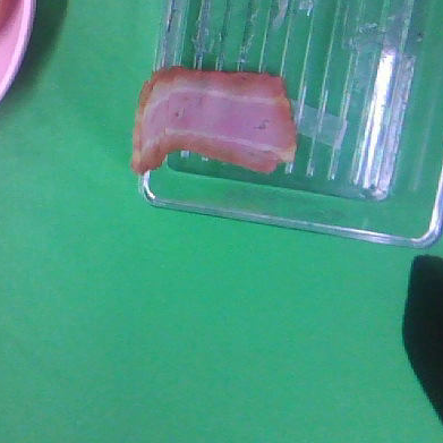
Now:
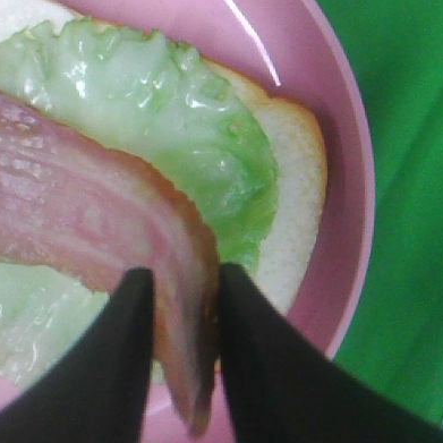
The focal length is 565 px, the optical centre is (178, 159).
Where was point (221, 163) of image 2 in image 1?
out of view
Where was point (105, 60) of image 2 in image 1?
out of view
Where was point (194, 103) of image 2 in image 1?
out of view
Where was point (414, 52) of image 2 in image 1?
out of view
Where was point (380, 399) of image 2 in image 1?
on the gripper
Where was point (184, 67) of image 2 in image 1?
out of view
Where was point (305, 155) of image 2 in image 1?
out of view
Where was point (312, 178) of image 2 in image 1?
out of view
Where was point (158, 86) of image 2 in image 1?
out of view
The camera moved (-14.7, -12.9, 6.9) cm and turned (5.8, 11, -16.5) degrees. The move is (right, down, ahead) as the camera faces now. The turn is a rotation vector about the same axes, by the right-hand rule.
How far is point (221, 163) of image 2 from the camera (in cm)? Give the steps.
In image 1: out of view, so can't triangulate
Depth by eye ≈ 17.6 cm
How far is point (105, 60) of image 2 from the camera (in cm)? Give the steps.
In image 1: out of view, so can't triangulate
Depth by eye ≈ 17.1 cm
